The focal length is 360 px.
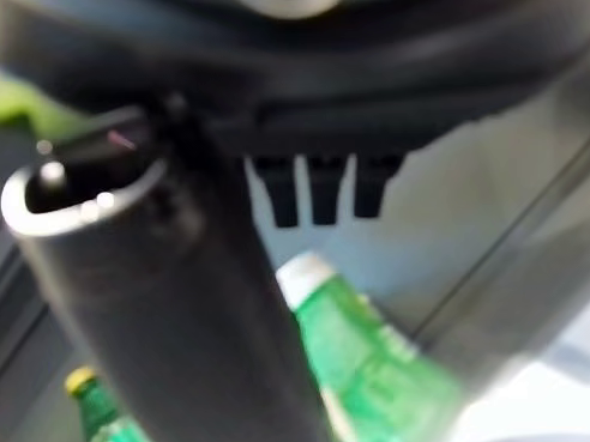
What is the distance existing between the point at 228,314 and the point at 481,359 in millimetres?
223

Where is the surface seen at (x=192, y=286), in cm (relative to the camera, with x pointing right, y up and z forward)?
(-1.7, -1.1, 6.2)

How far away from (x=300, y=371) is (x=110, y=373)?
35 mm

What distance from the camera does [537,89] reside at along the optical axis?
6.1 centimetres

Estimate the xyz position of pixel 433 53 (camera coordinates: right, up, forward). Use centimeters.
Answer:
(2.0, 2.4, 5.2)

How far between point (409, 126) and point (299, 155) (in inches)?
0.99

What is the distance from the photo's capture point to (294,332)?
75 millimetres

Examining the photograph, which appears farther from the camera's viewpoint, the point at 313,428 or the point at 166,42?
the point at 313,428

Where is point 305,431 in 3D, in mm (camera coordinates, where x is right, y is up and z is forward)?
(2, -44, 75)

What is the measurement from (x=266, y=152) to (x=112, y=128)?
0.099ft

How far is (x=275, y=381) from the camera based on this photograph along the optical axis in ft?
0.23

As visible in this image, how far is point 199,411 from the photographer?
2.59 inches

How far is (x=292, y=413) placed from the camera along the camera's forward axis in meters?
0.07

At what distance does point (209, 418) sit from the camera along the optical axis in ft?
0.22

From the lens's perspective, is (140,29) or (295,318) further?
(295,318)

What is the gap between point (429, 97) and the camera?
61 millimetres

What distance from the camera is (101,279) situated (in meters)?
0.06

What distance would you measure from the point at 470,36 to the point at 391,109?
1.7 centimetres

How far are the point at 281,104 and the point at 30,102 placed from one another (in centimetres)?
4.2

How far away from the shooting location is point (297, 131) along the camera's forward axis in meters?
0.07

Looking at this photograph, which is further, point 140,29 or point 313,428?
point 313,428
